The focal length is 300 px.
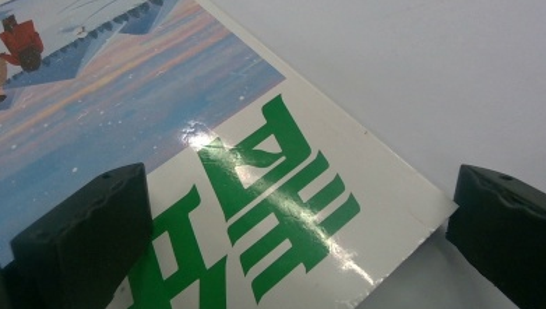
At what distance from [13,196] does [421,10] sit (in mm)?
194

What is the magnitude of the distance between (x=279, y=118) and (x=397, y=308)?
6.9 centimetres

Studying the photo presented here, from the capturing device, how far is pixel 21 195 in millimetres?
104

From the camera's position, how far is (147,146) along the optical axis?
10.6 centimetres

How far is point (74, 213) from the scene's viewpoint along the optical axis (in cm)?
6.3

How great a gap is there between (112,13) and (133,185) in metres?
0.126

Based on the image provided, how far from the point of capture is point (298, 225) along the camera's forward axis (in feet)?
0.289

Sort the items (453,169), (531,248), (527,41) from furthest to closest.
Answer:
(527,41) → (453,169) → (531,248)

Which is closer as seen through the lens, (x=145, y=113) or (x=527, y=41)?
(x=145, y=113)

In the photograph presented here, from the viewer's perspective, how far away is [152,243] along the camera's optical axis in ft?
0.297

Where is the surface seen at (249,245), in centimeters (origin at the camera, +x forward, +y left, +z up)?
(8.7, 0.7, -2.6)

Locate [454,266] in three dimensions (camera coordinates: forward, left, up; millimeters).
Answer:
(93, -56, -35)

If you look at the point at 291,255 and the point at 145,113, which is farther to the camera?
the point at 145,113

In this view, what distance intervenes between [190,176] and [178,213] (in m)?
0.012

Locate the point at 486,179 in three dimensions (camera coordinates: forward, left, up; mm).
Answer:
(72, -51, -6)

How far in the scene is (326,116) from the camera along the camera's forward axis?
4.12 inches

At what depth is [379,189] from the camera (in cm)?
9.1

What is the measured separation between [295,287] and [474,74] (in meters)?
0.117

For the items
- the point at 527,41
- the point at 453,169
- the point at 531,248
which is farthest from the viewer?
the point at 527,41

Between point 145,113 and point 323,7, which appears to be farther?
point 323,7

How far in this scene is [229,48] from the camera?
0.429 ft

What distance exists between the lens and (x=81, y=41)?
0.483ft

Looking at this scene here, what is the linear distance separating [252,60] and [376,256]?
8.7 cm
